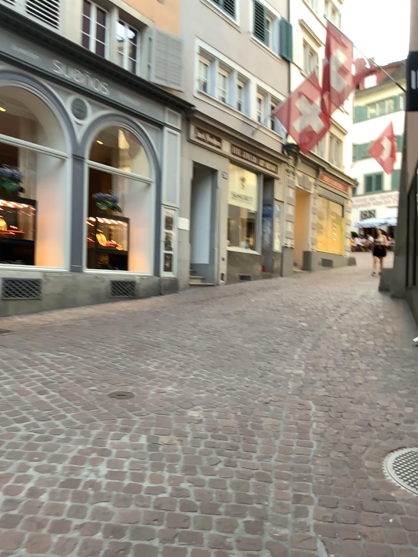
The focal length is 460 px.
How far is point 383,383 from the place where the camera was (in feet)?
12.9

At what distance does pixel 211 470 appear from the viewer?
2439 millimetres

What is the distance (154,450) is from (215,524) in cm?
69

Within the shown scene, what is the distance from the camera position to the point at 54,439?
8.60 feet

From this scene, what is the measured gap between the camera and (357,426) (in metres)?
3.08

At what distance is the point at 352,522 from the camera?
2.06 meters

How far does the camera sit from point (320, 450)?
274 centimetres

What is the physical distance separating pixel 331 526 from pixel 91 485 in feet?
3.64

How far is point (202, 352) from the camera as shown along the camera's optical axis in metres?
4.83

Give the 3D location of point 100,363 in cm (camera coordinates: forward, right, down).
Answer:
(416, -97, 82)

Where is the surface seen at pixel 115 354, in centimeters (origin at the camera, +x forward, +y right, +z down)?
(448, -90, 80)

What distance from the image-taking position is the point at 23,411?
117 inches

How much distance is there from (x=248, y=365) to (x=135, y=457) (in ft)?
6.90

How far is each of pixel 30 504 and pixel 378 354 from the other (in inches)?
150

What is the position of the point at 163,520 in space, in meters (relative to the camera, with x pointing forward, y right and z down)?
(2.00, -0.19, 1.07)

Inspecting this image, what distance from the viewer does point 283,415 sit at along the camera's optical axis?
10.6ft
